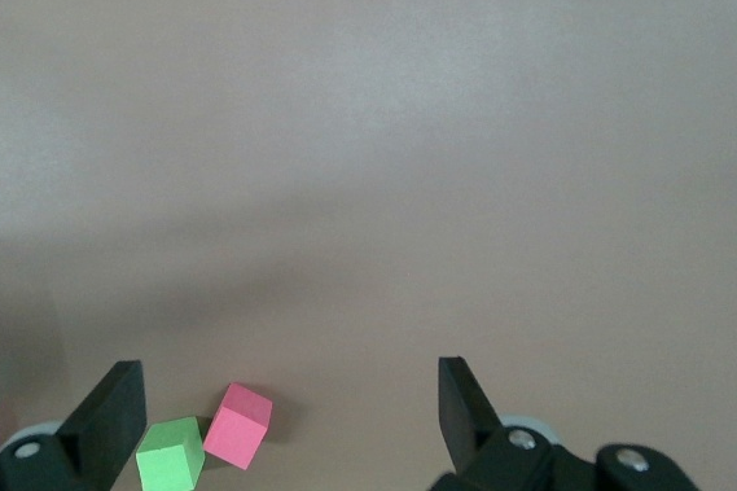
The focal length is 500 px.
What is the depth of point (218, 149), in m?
0.609
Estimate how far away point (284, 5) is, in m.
0.591
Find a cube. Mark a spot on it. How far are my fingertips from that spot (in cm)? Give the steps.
Where the fingertips would meet: at (292, 364), depth ≈ 16.4 cm
Cube: at (237, 432), depth ≈ 58.4 cm
Ahead = object depth - fingertip depth = 58.4 - 16.4 = 42.0 cm
Right of the fingertips ≈ -9.2 cm
Down from the fingertips ≈ 23.3 cm
Distance = √(ahead² + right² + down²) = √(42.0² + (-9.2)² + 23.3²) = 48.9 cm
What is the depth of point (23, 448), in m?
0.102
